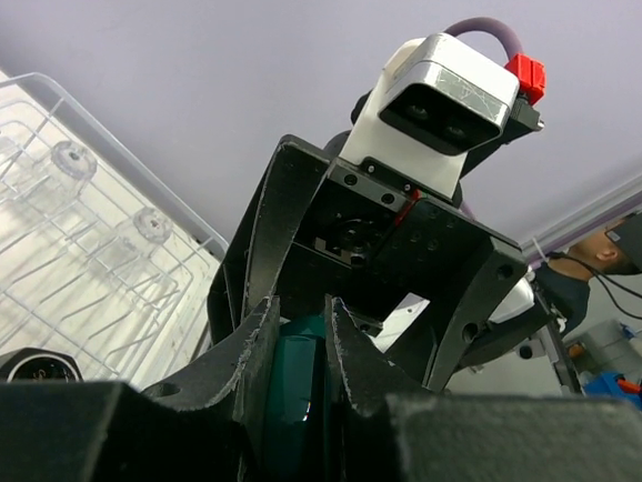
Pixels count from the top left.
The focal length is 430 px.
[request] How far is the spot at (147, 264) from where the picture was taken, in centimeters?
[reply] Looks like 61.4 cm.
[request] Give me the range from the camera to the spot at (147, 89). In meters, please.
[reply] Looks like 0.659 m.
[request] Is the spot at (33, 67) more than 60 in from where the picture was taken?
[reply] no
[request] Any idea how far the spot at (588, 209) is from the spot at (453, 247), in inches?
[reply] Around 23.6 in.
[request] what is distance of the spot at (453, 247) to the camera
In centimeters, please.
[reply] It's 21.1 cm away.
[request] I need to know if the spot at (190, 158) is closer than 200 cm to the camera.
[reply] yes
